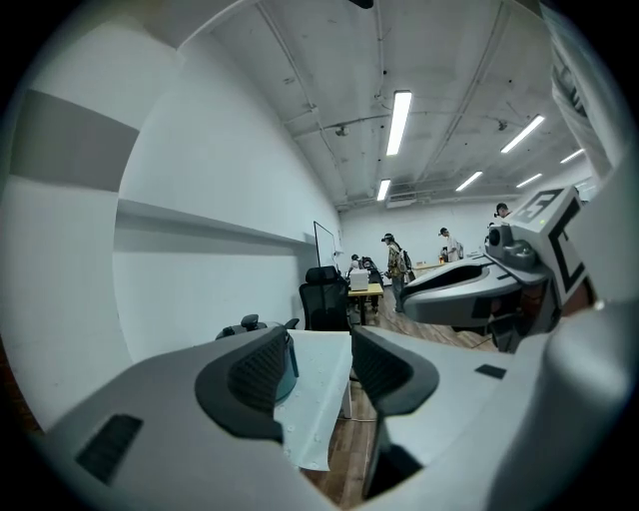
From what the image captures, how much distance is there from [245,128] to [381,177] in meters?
3.926

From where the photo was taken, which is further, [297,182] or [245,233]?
[297,182]

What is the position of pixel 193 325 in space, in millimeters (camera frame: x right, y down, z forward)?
(-614, 355, 571)

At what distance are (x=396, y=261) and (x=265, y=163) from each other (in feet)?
8.569

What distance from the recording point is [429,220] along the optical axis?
4.696 metres

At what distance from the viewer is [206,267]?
0.716 meters

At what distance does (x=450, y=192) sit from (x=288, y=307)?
6.554m

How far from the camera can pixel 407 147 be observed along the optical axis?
261.2 centimetres

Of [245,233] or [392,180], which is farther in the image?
[392,180]

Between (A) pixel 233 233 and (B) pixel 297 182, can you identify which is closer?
(A) pixel 233 233

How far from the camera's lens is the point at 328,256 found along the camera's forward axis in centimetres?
229.1

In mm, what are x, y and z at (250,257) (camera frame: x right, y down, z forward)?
(-517, 32, 1083)

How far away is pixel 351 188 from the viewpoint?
422.5 cm

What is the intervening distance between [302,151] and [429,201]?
4.880 meters

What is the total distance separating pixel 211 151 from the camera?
2.002 ft

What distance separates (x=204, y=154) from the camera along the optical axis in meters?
0.569

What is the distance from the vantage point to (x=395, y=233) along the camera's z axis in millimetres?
4931

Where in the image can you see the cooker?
(290,363)
